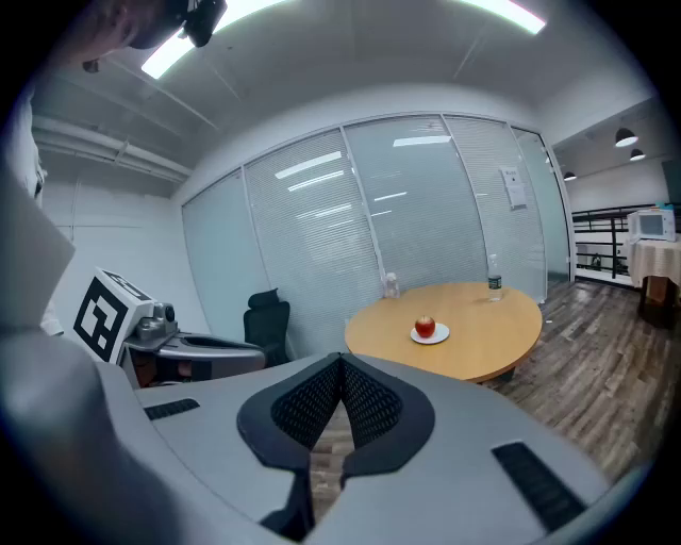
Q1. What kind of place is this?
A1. It looks like an office-like room with frosted glass partitions and a wood-look floor.

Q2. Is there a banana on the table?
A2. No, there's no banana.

Q3. Is point (362, 181) nearer to the camera than the apple @ (425, 327), or the other way round?
A3. apple @ (425, 327)

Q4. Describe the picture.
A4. A fisheye view over a gripper shows a round wooden table with a red apple on a white plate and a bottle, in front of glass partitions, with a black chair and another device with a black-and-white marker to the left.

Q5. Say whether point (371, 369) sits closer to the lens than point (421, 299) does.
A5. yes

Q6. Straight-line distance, point (371, 369) to the apple @ (425, 327)? Report lengths in cm. Just the number.
A6. 55.6

